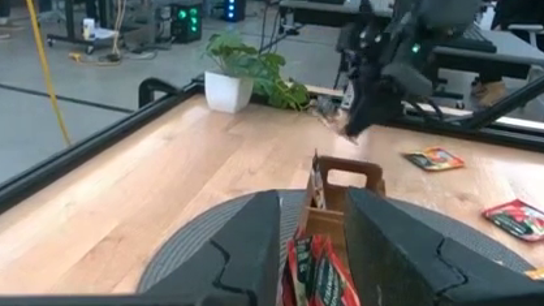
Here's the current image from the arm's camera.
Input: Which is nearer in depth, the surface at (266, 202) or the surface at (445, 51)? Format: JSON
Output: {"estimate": "surface at (266, 202)"}
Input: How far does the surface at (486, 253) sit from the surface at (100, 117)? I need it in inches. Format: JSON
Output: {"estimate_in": 108.9}
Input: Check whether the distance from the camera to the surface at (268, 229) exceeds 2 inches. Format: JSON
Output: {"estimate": true}
